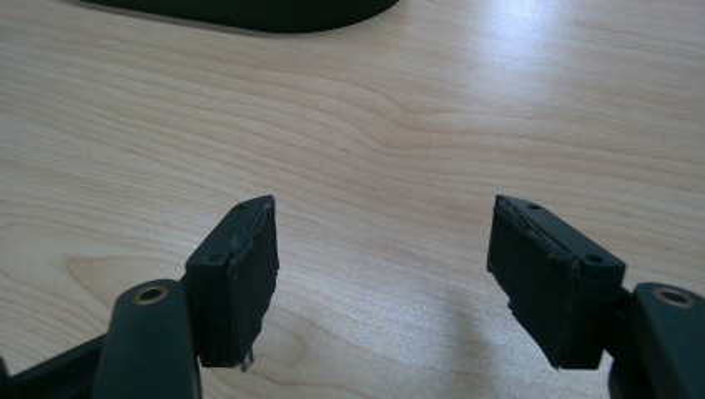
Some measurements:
What's the distance from my viewpoint to the spot at x=433, y=77? Tell me briefly.
Answer: It's roughly 19 centimetres from the lens.
Guess how far the spot at x=411, y=118 is from the lens. Tell me briefly.
Answer: The spot at x=411, y=118 sits about 17 centimetres away.
Distance of the spot at x=394, y=211 from the lens? Tell me briefly.
Answer: Around 15 centimetres.
Guess how far the spot at x=424, y=127 is from the lens. Tell me briefly.
Answer: Roughly 17 centimetres.
What distance separates the spot at x=424, y=127 from the spot at x=394, y=211? Tell me briefly.
Answer: That's roughly 5 centimetres.
Depth reading at the spot at x=62, y=333? Tell me briefly.
Answer: 12 centimetres or so.
is the spot at x=577, y=122 behind the spot at x=473, y=354 depth-wise
Return a boolean.
Answer: True
